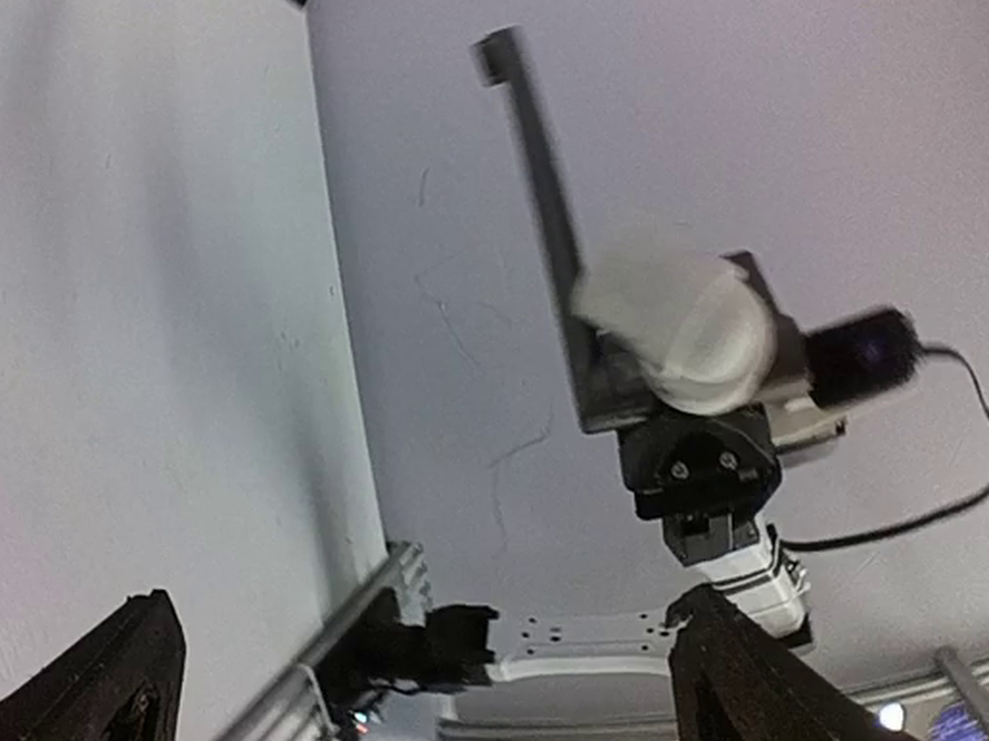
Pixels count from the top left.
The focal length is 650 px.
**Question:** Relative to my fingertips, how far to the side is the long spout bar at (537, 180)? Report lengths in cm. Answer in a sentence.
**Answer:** The lateral shift required before the jaws line up with the long spout bar at (537, 180) is 4 cm right.

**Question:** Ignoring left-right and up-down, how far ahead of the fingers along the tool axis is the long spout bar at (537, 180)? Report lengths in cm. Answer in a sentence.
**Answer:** The approach depth from the fingertips to the long spout bar at (537, 180) is about 19 cm.

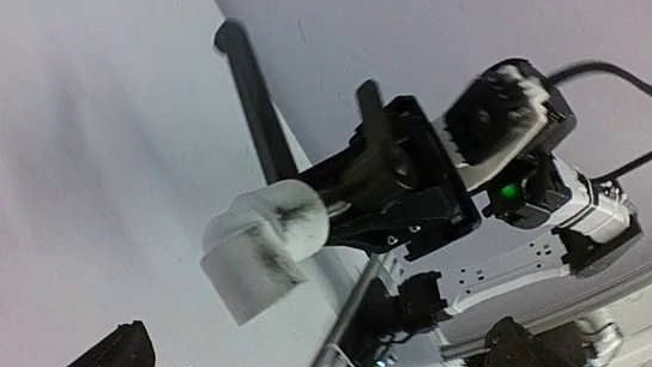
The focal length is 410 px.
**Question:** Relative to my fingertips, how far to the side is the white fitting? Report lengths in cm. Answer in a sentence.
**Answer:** The lateral shift required before the jaws line up with the white fitting is 3 cm left.

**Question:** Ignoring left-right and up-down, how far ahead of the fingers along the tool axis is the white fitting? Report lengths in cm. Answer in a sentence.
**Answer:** The approach depth from the fingertips to the white fitting is about 7 cm.

